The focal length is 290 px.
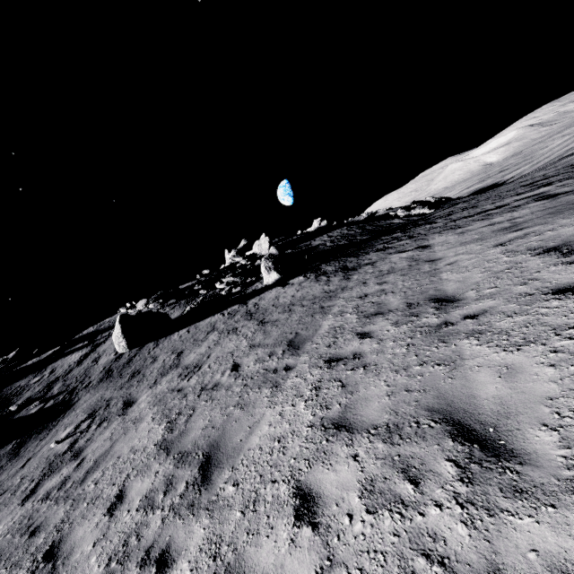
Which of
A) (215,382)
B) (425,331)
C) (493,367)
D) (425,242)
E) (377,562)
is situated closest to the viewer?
(377,562)

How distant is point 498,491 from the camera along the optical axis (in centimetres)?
230

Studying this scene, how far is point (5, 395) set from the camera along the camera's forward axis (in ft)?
51.3

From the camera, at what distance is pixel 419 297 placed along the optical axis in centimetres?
731

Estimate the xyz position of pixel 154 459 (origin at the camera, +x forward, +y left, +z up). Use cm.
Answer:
(591, 272, -355)

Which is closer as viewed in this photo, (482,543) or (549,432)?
(482,543)

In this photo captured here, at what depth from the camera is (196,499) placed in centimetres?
430

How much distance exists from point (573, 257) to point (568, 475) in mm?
4652

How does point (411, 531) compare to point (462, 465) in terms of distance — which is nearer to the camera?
point (411, 531)

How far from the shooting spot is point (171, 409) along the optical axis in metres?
7.93

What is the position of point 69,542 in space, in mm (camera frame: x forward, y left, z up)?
(4766, 3611, -4237)

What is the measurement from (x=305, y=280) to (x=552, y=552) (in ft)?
50.7

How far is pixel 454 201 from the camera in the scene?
105ft

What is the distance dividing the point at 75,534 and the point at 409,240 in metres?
16.8

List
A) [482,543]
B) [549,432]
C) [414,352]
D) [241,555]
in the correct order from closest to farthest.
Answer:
[482,543], [549,432], [241,555], [414,352]

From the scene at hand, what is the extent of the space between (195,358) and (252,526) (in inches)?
346

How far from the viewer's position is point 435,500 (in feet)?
8.20

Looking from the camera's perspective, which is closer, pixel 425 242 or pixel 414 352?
pixel 414 352

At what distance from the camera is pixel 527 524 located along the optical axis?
2004 mm

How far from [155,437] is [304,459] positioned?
15.2ft

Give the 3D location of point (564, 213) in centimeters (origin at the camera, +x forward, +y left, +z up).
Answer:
(767, -742, 195)

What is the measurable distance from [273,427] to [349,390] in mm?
1499

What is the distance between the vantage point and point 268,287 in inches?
749
